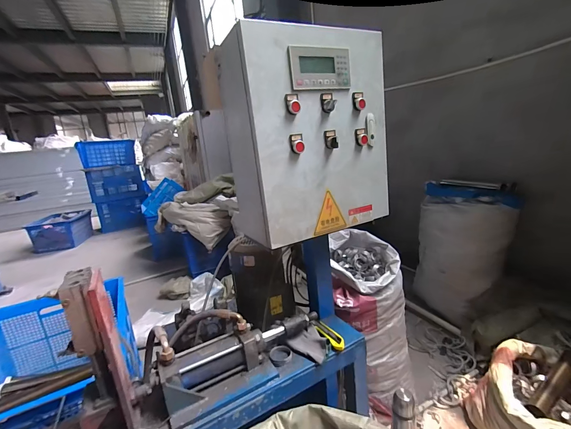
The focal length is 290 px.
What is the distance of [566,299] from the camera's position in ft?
4.06

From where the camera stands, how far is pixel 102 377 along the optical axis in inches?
21.65

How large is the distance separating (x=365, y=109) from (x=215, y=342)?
72.4 cm

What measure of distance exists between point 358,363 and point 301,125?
681 millimetres

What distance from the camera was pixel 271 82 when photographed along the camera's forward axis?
0.64 metres

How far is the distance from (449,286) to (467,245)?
10.41 inches

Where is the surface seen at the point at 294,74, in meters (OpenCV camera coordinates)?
(0.021, -0.321, 0.660)

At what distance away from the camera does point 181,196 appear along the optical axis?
2522 mm

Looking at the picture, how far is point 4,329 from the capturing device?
1.29 meters

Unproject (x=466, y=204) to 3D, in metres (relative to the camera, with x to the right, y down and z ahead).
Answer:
(0.930, -0.052, 1.484)

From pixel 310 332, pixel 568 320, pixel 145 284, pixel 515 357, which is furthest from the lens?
pixel 145 284

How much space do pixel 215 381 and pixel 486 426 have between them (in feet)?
3.19

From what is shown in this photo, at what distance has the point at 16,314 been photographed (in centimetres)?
133.2

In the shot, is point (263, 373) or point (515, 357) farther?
point (515, 357)

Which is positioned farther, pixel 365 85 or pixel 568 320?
pixel 568 320

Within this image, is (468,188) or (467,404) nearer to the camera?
(467,404)

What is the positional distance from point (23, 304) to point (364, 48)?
175.7 cm

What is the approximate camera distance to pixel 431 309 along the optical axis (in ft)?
5.78

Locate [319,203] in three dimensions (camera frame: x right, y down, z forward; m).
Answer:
(0.090, -0.029, 0.752)

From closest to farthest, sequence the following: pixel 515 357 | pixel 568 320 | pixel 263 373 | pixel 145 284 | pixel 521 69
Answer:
pixel 263 373 < pixel 515 357 < pixel 568 320 < pixel 521 69 < pixel 145 284

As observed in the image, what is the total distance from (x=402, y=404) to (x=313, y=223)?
25.65 inches

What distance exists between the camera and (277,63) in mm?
640

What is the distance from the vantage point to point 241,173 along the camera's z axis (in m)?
0.79
